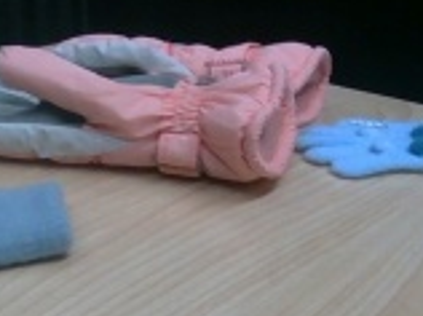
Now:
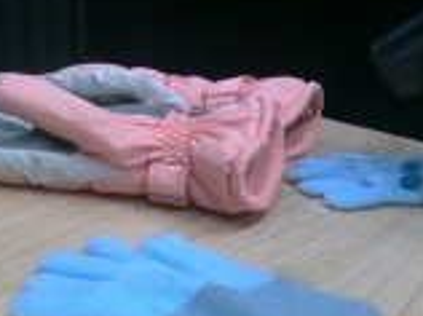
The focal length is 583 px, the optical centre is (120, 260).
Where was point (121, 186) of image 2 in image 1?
[131, 158]
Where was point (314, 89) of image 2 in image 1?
[321, 55]
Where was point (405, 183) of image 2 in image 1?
[414, 149]
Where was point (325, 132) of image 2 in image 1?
[331, 98]
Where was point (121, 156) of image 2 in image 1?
[131, 127]
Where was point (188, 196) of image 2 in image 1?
[200, 166]
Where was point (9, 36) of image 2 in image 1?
[11, 8]
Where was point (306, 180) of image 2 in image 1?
[313, 148]
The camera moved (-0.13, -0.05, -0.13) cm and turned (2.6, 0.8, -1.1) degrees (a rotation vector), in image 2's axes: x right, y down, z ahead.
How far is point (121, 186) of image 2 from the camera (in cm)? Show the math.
Same point in image 1: (131, 158)
Lens distortion: small
Without the rotation = (131, 158) rotated by (-2.6, -0.8, 1.1) degrees = (124, 185)
Parallax in x = 124 - 121 = 3 px, too small to triangulate
Depth: about 32.3 cm
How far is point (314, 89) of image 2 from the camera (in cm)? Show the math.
Same point in image 1: (321, 55)
Lens distortion: small
Without the rotation = (321, 55) rotated by (-2.6, -0.8, 1.1) degrees = (313, 89)
Parallax in x = 313 - 314 = -1 px, too small to triangulate
Depth: about 39.4 cm
